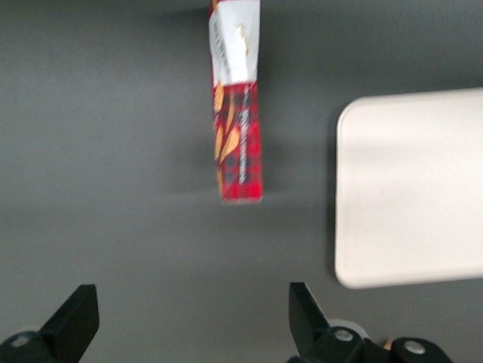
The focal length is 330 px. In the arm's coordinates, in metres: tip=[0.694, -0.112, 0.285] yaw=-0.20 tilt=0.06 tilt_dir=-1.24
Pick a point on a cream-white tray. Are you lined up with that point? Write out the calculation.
Cream-white tray: pixel (411, 186)
Where the gripper would land: (197, 175)
Error right in the image ≈ 0.292 m
Error up in the image ≈ -0.020 m
Image right, in the arm's axes = (cos(yaw), sin(yaw)) = (cos(-0.20), sin(-0.20)) = (0.980, -0.199)
Image up, in the arm's axes = (-sin(yaw), cos(yaw)) = (0.199, 0.980)
Move = error right × image right + error up × image up = 0.292 × (0.980, -0.199) + (-0.020) × (0.199, 0.980) = (0.282, -0.078) m
Goal = tip + move = (0.694, -0.112) + (0.282, -0.078) = (0.976, -0.190) m
Distance to move = √(0.282² + (-0.078)²) = 0.293 m
Lined up (within 0.02 m)? 0.293 ≥ 0.02, so no
